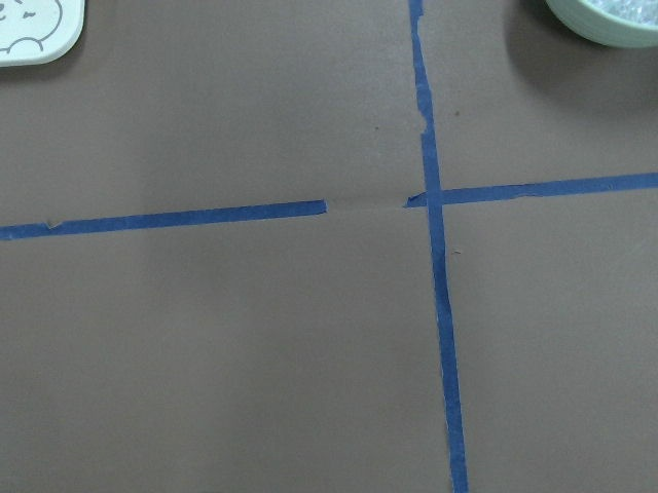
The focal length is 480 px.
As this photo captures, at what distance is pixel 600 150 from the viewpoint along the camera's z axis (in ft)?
1.032

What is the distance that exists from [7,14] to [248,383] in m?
0.328

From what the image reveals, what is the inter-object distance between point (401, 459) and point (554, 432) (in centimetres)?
9.6

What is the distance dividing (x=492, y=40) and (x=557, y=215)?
12.9cm

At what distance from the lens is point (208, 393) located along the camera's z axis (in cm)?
31.0

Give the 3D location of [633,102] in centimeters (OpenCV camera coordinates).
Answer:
(20.3, -9.6, 31.8)

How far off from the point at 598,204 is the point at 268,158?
221 millimetres

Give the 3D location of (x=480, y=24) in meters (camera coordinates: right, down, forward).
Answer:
(0.105, -0.155, 0.332)

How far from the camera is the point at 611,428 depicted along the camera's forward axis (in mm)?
291

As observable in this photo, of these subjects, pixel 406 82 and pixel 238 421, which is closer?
pixel 238 421

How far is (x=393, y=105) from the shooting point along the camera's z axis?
0.328 metres

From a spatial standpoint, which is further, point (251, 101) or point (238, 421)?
point (251, 101)

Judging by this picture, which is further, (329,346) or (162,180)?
(162,180)

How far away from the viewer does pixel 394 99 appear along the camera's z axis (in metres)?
0.328

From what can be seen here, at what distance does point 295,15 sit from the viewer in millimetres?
342

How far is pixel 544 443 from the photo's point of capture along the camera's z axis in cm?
29.2

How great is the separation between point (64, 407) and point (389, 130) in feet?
0.938

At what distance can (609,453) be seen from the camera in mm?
289

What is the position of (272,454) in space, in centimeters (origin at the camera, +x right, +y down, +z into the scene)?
(-3.6, 13.3, 30.2)

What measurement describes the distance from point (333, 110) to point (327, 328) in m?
0.149

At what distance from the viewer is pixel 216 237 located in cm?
32.4
